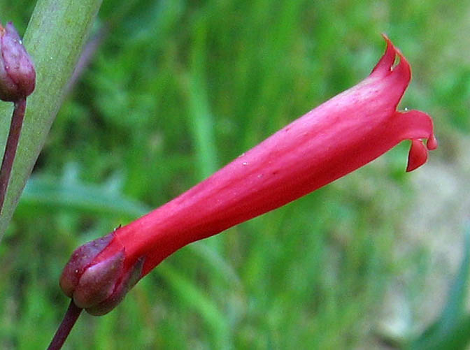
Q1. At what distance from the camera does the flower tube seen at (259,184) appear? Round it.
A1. From where the picture was taken, the flower tube seen at (259,184) is about 0.08 m away.

